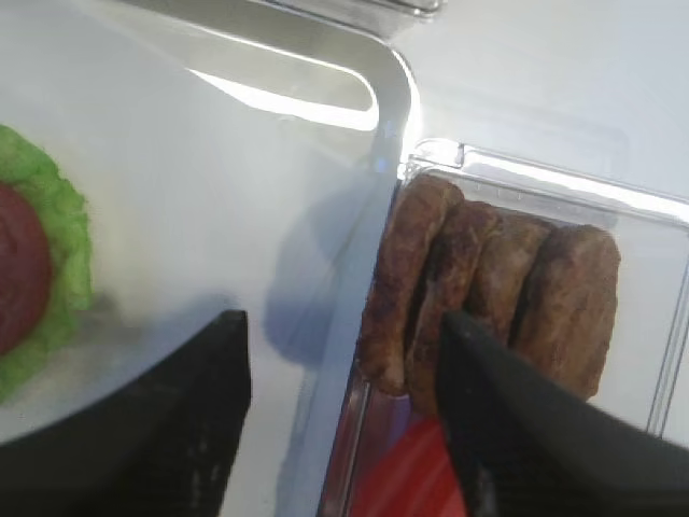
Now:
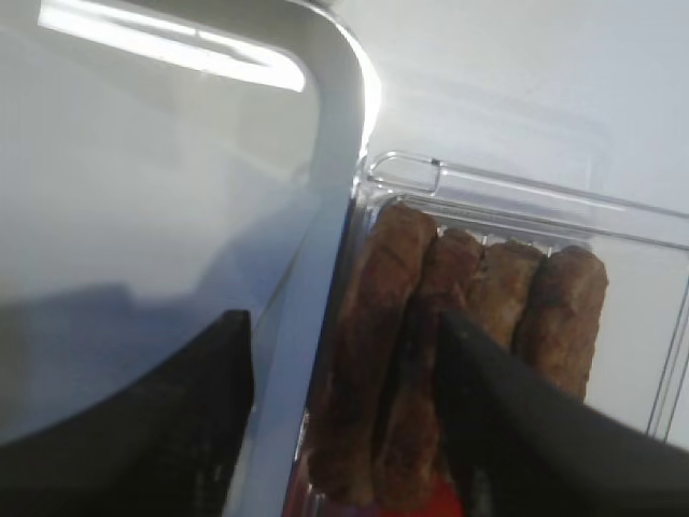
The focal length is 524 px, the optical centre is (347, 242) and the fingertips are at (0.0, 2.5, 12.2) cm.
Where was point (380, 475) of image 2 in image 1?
[410, 367]
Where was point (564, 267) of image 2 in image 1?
[570, 233]
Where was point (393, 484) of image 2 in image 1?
[419, 376]
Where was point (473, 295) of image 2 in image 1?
[489, 246]
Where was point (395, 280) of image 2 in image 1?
[423, 216]
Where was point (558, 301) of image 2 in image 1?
[561, 255]
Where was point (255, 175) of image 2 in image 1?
[328, 162]
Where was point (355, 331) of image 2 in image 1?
[391, 248]
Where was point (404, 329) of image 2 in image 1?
[429, 257]
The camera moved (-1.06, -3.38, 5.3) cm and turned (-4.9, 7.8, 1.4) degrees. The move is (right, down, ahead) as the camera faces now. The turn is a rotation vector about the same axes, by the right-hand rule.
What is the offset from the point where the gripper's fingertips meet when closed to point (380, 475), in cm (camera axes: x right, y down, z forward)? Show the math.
Same point in image 1: (410, 367)
Lens distortion: small
Corrected for the turn = (410, 367) rotated by (4.9, -7.8, -1.4) degrees = (340, 319)
Parallax in y = 319 - 475 = -156 px
Pixels from centre = 319 - 242 = 77 px
Depth = (focal length * move down - pixels from centre * move ahead) / parallax = (524 * (-3.38) - 77 * 5.3) / (-156) = (-1771.12 - 408.1) / (-156) = -2179.22 / (-156) = 14.0 cm
Right of the camera = (x - centre x) * depth / focal length = (380 - 347) * 14.0 / 524 = 0.9 cm
Down from the camera = (y - centre y) * depth / focal length = (475 - 242) * 14.0 / 524 = 6.2 cm
From the fingertips = (right, down, depth) - fingertips = (0.9, 6.2, 14.0) - (0.0, 2.5, 12.2) = (0.9, 3.7, 1.8) cm
Between the fingers? no
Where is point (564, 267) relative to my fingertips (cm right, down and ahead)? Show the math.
Same point in image 1: (570, 233)
Lens distortion: small
Corrected for the turn = (570, 233) rotated by (4.9, -7.8, -1.4) degrees = (490, 185)
Parallax in y = 185 - 267 = -82 px
Pixels from centre = 185 - 242 = -57 px
Depth = (focal length * move down - pixels from centre * move ahead) / parallax = (524 * (-3.38) - (-57) * 5.3) / (-82) = (-1771.12 - (-302.1)) / (-82) = -1469.02 / (-82) = 17.9 cm
Right of the camera = (x - centre x) * depth / focal length = (564 - 347) * 17.9 / 524 = 7.4 cm
Down from the camera = (y - centre y) * depth / focal length = (267 - 242) * 17.9 / 524 = 0.9 cm
From the fingertips = (right, down, depth) - fingertips = (7.4, 0.9, 17.9) - (0.0, 2.5, 12.2) = (7.4, -1.6, 5.7) cm
Between the fingers? no
